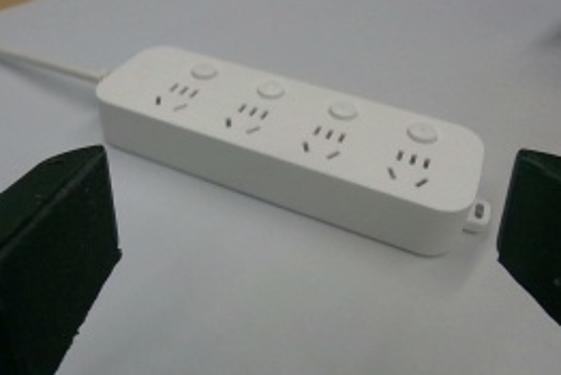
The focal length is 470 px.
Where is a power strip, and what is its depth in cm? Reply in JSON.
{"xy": [367, 166], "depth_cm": 21.8}
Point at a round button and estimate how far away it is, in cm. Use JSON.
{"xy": [422, 133], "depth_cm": 23.5}
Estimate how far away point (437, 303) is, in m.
0.202
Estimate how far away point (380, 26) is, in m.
0.398
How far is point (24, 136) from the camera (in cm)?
27.3
